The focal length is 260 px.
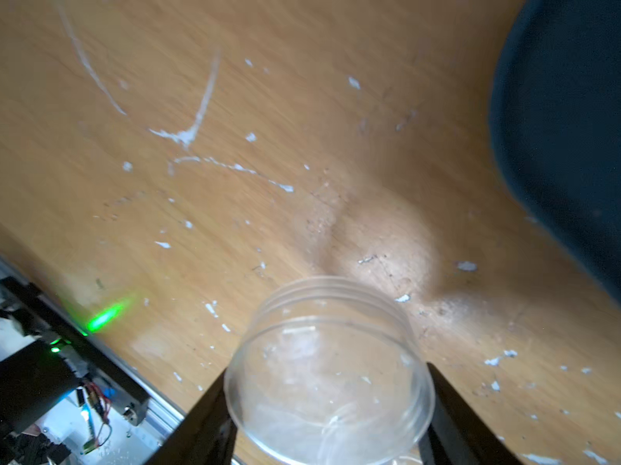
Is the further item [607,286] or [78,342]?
[78,342]

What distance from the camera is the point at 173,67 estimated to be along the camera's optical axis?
113 mm

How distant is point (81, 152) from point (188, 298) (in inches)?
4.07

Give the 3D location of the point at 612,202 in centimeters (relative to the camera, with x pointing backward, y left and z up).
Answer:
(-6.7, -8.3, 0.8)

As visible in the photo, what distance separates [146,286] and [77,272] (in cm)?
8.9

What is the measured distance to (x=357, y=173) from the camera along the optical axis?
0.319 feet

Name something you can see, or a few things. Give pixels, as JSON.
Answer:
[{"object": "small clear jar", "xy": [330, 362]}]

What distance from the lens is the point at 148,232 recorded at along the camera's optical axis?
16.9cm

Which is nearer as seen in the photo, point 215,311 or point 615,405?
point 615,405

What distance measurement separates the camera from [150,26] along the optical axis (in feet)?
0.361

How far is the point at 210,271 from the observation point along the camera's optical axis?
158mm

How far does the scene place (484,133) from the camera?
2.97 inches

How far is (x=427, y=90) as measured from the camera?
0.078 metres

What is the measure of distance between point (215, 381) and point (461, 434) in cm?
7.3

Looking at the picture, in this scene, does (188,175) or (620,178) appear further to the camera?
(188,175)

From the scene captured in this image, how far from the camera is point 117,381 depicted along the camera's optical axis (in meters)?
0.273

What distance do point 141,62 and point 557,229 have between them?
0.168 meters

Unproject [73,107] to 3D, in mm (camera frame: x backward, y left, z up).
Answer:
(-150, 129, 64)
